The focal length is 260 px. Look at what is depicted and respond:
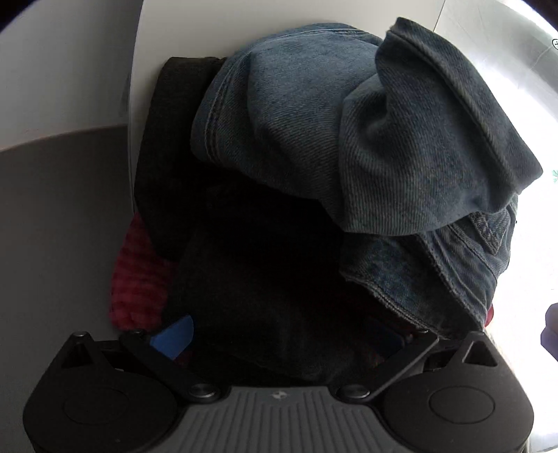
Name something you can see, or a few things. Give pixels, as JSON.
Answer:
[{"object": "black garment", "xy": [244, 279]}]

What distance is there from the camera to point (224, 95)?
0.422ft

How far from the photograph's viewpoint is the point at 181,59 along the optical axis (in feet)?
0.437

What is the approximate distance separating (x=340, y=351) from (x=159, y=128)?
18.3cm

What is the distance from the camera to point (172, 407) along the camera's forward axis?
52 mm

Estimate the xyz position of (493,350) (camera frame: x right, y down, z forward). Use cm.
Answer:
(7.8, 3.5, 6.7)

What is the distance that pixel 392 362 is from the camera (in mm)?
74

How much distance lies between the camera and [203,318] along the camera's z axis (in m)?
0.142

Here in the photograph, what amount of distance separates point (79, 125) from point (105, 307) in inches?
8.07

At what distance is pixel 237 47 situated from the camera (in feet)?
0.466

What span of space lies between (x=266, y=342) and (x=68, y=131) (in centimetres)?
30.5

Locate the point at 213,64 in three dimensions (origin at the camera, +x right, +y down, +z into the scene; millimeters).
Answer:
(-44, -127, 139)

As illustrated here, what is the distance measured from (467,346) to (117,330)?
26.7 cm

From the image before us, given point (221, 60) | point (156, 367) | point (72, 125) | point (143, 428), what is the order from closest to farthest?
point (143, 428) < point (156, 367) < point (221, 60) < point (72, 125)

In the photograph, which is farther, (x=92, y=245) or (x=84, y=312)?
(x=92, y=245)

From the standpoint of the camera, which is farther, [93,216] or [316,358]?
[93,216]

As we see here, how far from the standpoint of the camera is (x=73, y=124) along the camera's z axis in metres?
0.199

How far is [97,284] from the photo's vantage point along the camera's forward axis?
228 millimetres
